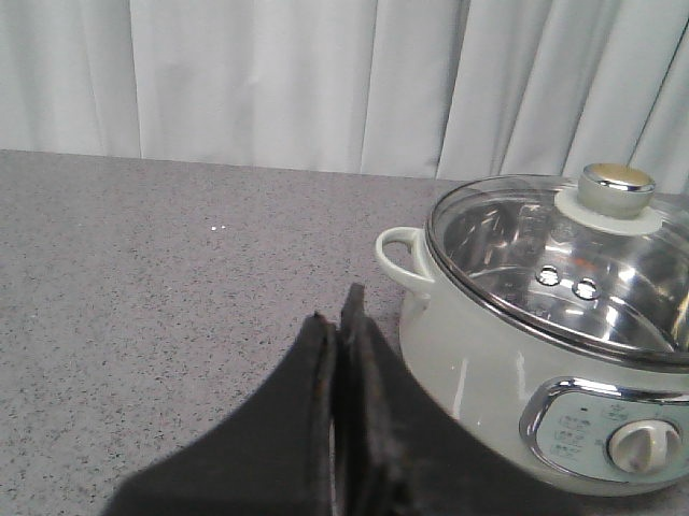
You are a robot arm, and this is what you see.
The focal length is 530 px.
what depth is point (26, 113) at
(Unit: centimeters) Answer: 73.2 cm
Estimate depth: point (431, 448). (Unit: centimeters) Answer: 6.9 cm
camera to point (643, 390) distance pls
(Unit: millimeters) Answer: 292 mm
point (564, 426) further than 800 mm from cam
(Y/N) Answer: N
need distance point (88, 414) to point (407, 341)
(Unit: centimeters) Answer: 24.3 cm
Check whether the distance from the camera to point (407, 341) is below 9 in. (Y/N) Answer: N
